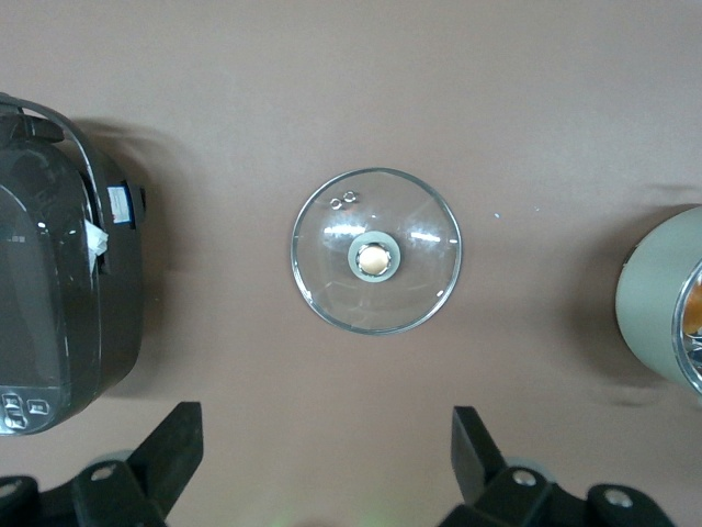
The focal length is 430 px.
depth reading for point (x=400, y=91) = 567 mm
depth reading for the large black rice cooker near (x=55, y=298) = 446 mm
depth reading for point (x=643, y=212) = 579 mm
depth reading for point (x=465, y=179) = 583 mm
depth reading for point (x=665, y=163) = 567 mm
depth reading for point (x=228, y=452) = 672 mm
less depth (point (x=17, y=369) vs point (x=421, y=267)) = point (x=17, y=369)
